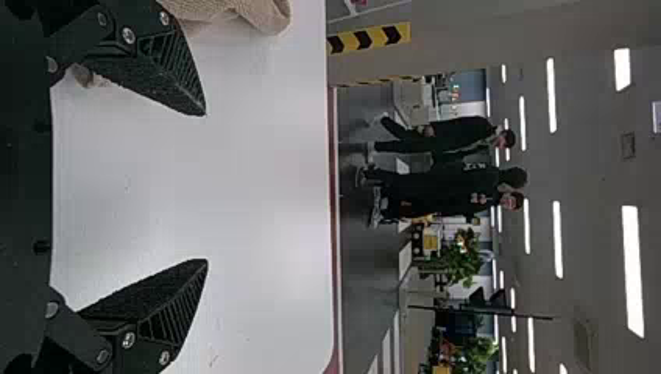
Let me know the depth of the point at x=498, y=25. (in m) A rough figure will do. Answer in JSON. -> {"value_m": 2.0}
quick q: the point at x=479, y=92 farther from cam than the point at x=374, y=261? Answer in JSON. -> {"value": true}
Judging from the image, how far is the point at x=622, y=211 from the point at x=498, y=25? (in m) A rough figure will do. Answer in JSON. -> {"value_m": 2.6}
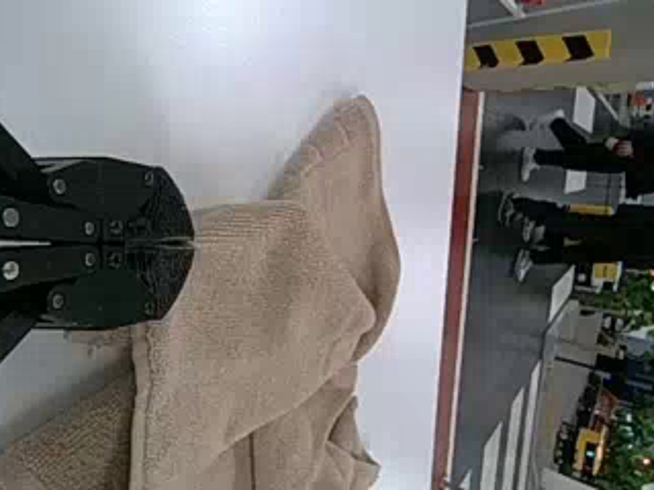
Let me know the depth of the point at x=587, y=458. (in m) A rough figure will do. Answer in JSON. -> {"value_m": 7.5}
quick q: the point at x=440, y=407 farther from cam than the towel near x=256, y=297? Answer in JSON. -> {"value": true}
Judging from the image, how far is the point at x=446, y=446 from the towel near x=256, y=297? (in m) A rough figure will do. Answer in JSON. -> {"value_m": 3.4}
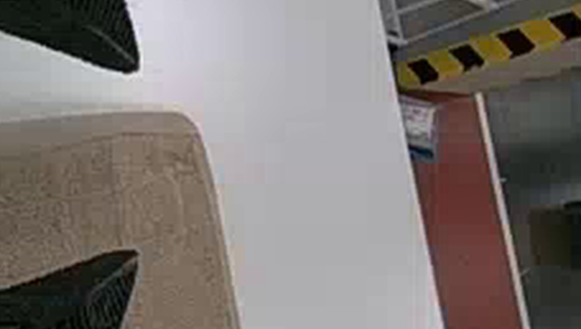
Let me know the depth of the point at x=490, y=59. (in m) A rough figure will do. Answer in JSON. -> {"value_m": 2.0}
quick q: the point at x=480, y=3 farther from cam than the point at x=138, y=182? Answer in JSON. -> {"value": true}
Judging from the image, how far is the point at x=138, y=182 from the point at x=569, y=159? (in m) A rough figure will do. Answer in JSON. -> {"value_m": 4.6}
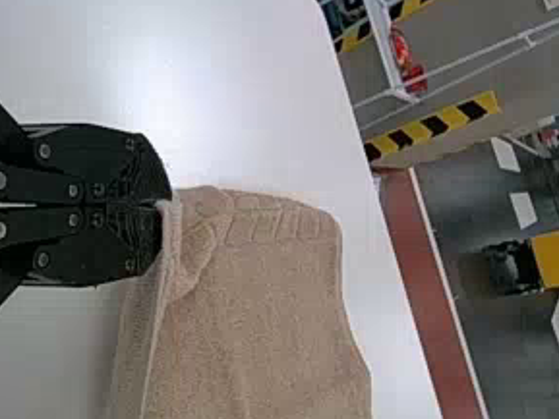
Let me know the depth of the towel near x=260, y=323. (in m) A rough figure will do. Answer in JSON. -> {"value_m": 0.3}
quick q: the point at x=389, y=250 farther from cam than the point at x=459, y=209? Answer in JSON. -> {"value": false}
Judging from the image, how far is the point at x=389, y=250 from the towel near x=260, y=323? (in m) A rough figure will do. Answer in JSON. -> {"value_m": 0.3}
